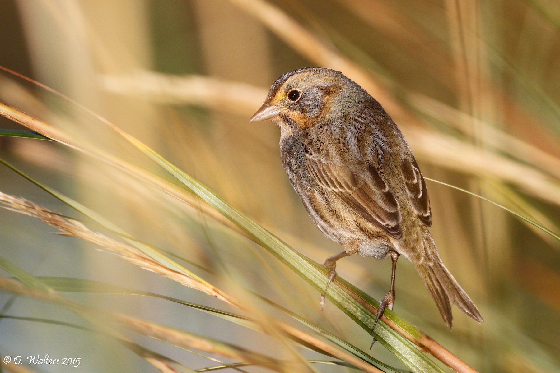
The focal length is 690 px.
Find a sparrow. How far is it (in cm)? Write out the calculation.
Position in the image: (359, 179)
Edges: (287, 74), (450, 326)
Span in the image = sqrt((450 - 287)**2 + (326 - 74)**2) = 300 px
Physical span ~ 10.6 cm
Depth = focal length * physical span / span in the image = 690 * 10.6 / 300 = 24.4 cm
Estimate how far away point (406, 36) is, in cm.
27.3
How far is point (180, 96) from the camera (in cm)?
25.5
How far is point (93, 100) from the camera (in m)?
0.24
